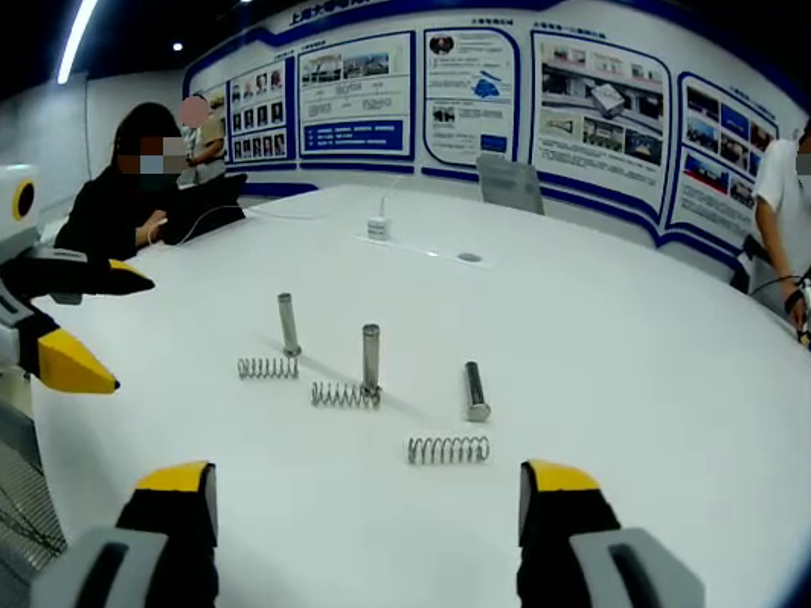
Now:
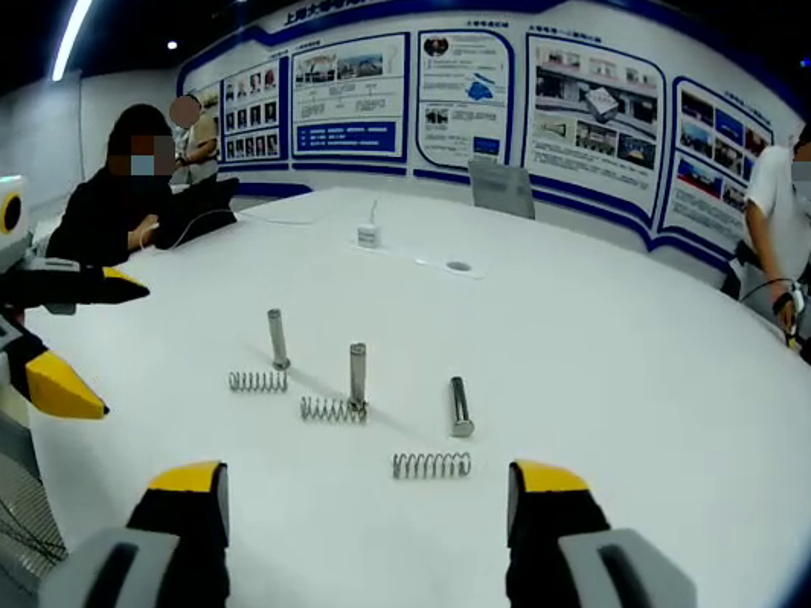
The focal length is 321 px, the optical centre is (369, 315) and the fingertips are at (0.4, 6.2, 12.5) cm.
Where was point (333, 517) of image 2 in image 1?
[343, 505]
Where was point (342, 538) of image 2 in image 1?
[352, 527]
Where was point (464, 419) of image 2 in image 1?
[480, 403]
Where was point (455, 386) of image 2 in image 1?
[470, 370]
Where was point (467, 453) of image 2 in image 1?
[485, 437]
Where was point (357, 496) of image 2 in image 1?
[370, 482]
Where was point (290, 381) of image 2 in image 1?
[301, 367]
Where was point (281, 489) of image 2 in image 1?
[289, 477]
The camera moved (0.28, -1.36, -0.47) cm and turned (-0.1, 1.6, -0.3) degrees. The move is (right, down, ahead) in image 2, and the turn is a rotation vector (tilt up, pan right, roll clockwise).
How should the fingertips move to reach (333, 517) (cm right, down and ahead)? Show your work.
Same point in image 1: (343, 505)
Lens distortion: too large to triangulate
Estimated depth ≈ 16.6 cm
Right of the camera ≈ -2.2 cm
Down from the camera ≈ 12.2 cm
From the fingertips = (right, down, depth) - fingertips = (-2.2, 12.2, 16.6) - (0.4, 6.2, 12.5) = (-2.6, 6.0, 4.1) cm
Between the fingers? no
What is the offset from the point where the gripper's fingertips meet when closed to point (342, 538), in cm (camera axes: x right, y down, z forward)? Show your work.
Same point in image 1: (352, 527)
Lens distortion: too large to triangulate
Estimated depth ≈ 15.4 cm
Right of the camera ≈ -1.6 cm
Down from the camera ≈ 13.0 cm
From the fingertips = (right, down, depth) - fingertips = (-1.6, 13.0, 15.4) - (0.4, 6.2, 12.5) = (-2.0, 6.8, 2.9) cm
Between the fingers? no
